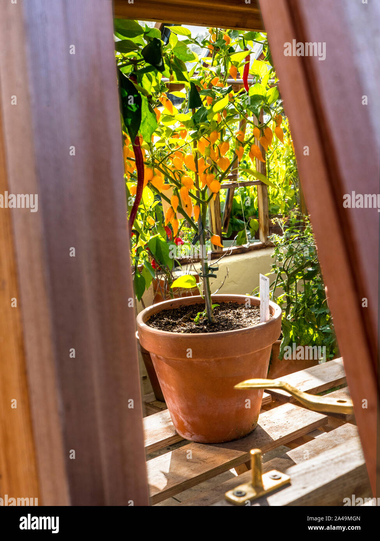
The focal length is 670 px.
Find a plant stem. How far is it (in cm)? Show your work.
Position in the image: (203, 243)
Endpoints: (192, 110), (209, 321)
Size in pixels = √((209 − 192)² + (321 − 110)²) = 212 px
True size ≈ 38.2 cm
Distance from the camera = focal length × true size ÷ size in pixels = 670 × 38.2 ÷ 212 = 120.7 cm
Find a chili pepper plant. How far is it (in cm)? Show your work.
Position in the image: (188, 134)
Endpoints: (138, 296), (210, 28)
Size in pixels = √((210 − 138)² + (296 − 28)²) = 278 px
True size ≈ 47.3 cm
Distance from the camera = focal length × true size ÷ size in pixels = 670 × 47.3 ÷ 278 = 114.0 cm
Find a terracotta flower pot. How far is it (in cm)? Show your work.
Position in the image: (210, 371)
Endpoints: (195, 297), (224, 441)
Size in pixels = √((224 − 195)² + (441 − 297)²) = 147 px
True size ≈ 24.3 cm
Distance from the camera = focal length × true size ÷ size in pixels = 670 × 24.3 ÷ 147 = 110.8 cm
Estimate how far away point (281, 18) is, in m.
0.645
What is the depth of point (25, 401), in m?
0.664
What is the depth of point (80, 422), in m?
0.660
